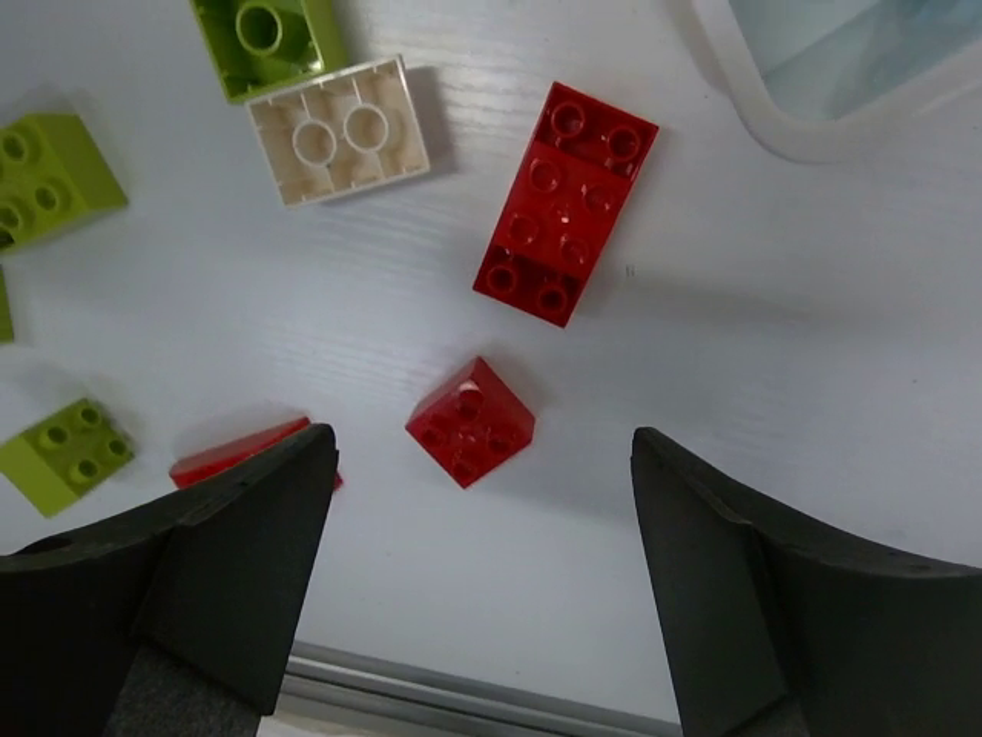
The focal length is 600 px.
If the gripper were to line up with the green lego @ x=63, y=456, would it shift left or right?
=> Left.
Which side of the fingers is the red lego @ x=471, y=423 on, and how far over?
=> Left 0.5cm.
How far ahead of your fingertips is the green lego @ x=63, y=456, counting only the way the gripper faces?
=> 3.2cm.
